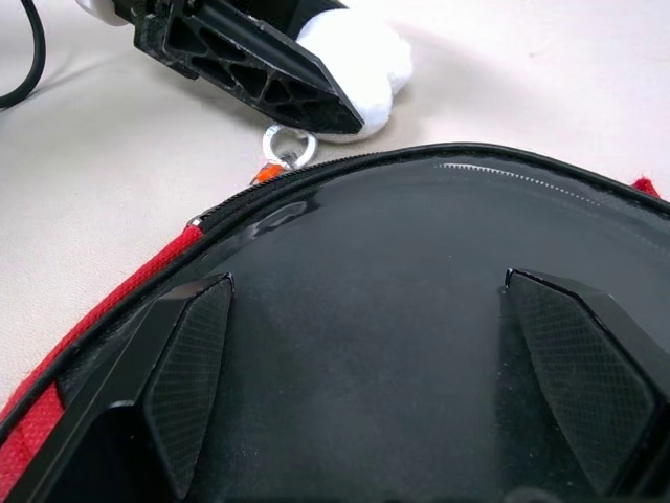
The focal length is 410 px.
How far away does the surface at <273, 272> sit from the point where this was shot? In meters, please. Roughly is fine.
0.11 meters.
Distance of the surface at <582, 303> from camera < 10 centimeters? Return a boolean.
True
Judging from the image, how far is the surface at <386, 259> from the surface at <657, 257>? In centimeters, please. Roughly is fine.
8 centimeters.
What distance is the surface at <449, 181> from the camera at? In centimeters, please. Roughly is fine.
13 centimeters.
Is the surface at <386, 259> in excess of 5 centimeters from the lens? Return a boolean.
True
